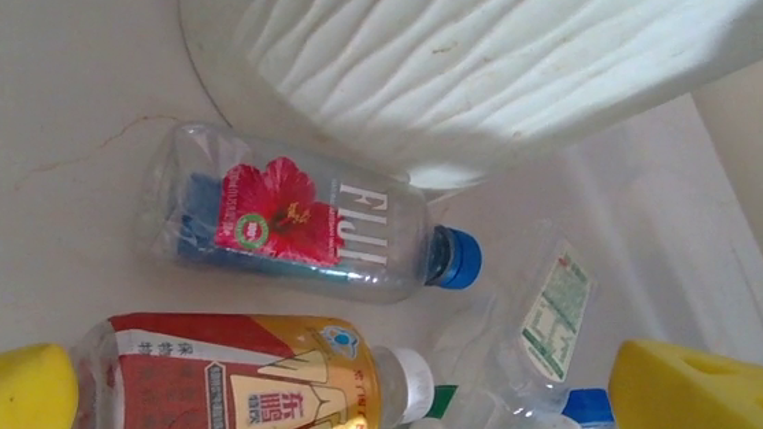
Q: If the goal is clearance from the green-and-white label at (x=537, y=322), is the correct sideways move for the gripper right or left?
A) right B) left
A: B
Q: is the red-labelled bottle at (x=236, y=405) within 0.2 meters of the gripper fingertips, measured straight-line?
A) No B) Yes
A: B
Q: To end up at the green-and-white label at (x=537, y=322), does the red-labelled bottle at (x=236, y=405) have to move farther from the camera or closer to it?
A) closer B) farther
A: B
